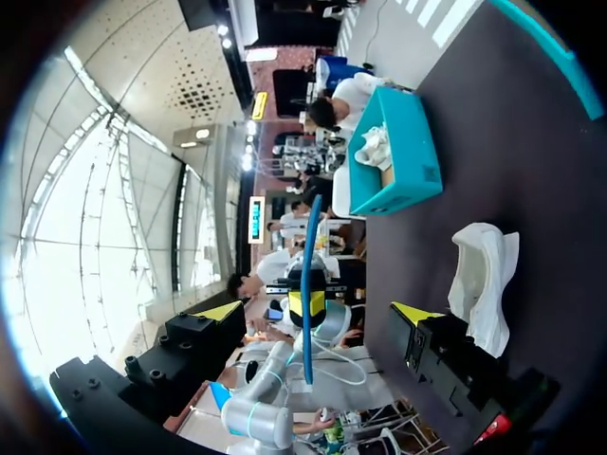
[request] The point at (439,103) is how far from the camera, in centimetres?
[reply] 35.4 centimetres.
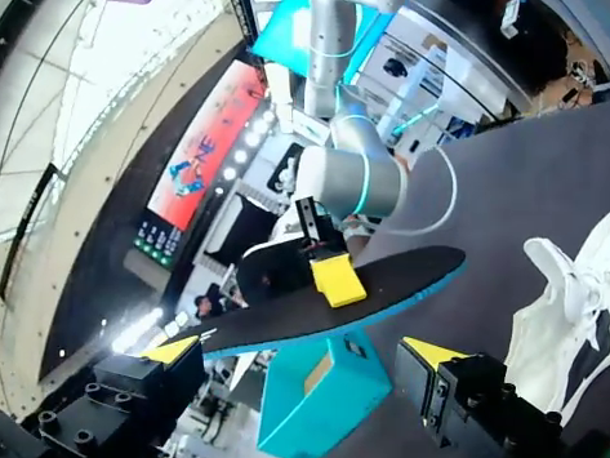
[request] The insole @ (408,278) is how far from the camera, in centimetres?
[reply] 15.3 centimetres.
